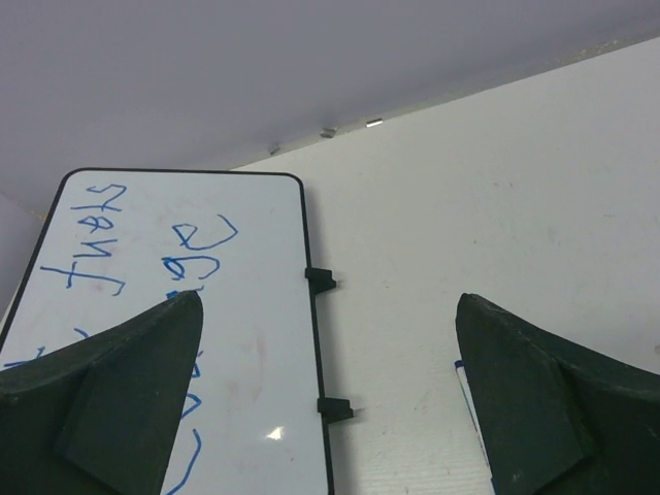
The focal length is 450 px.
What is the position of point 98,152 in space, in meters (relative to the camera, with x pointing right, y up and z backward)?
(-0.400, 0.165, -0.776)

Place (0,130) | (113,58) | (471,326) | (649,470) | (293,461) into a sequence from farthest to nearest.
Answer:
(0,130) → (113,58) → (293,461) → (471,326) → (649,470)

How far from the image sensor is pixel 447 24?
56.7 cm

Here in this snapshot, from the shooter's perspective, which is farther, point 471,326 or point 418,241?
point 418,241

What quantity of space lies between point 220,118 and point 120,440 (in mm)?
673

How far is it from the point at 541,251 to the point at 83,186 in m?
0.530

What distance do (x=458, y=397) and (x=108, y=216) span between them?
42.9cm

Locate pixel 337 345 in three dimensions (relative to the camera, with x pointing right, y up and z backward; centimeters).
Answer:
(0.9, -10.5, -47.8)

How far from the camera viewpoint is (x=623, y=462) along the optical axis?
0.208 feet

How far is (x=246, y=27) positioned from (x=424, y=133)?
0.894 ft

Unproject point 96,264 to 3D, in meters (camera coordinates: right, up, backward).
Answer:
(-0.249, -0.018, -0.479)

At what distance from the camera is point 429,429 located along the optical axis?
1.299 ft

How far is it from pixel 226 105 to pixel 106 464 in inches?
26.18

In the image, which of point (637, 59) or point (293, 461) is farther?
point (637, 59)

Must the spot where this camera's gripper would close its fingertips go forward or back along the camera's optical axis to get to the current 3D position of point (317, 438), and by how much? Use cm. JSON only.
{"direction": "forward", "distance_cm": 24.7}

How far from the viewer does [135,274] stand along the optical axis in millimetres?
478

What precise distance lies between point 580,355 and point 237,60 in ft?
2.068

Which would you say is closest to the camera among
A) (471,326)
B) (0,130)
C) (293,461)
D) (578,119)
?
(471,326)

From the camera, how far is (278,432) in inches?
15.53

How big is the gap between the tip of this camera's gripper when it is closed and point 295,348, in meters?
0.313

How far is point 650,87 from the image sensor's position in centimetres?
49.8

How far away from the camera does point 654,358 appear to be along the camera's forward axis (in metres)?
0.356

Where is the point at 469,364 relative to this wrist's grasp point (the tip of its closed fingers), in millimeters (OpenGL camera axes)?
(43, -17, 15)

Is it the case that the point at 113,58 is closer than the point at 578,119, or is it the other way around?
the point at 578,119

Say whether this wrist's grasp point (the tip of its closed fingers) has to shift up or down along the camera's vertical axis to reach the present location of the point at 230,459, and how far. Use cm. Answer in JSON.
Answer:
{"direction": "down", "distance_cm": 16.0}

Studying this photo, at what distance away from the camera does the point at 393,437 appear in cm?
40.5

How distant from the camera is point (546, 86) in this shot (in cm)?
56.2
